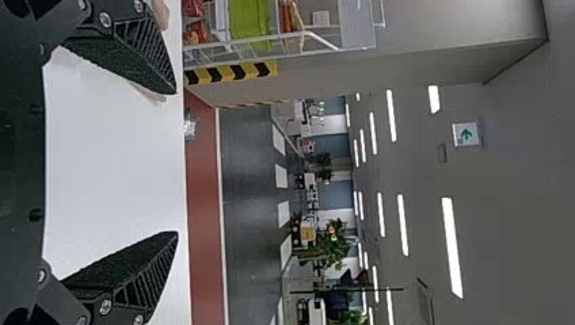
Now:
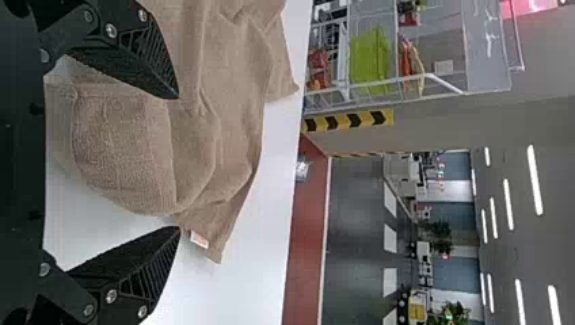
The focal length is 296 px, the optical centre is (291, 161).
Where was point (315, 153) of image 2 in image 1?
[200, 107]
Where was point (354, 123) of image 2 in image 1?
[238, 76]
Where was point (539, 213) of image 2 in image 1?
[393, 140]
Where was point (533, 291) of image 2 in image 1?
[389, 200]
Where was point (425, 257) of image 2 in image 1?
[311, 186]
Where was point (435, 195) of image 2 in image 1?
[318, 130]
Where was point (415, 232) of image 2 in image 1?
[302, 165]
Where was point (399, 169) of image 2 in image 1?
[285, 110]
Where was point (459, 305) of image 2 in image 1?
[338, 220]
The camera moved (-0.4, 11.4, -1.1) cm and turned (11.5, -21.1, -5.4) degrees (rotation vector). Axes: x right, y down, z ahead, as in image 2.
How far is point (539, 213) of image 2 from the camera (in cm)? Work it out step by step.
In image 1: (393, 140)
Lens distortion: small
With the camera's turn undone = (393, 140) rotated by (-11.5, 21.1, 5.4) degrees = (542, 221)
Shift in y = 221 - 213 = 8 px, too small to triangulate
Depth by eye ≈ 513.6 cm
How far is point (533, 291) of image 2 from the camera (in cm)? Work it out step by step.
In image 1: (389, 200)
Lens distortion: small
With the camera's turn undone = (389, 200) rotated by (-11.5, 21.1, 5.4) degrees = (537, 299)
Shift in y = 299 - 291 = 8 px, too small to triangulate
Depth by eye ≈ 572.9 cm
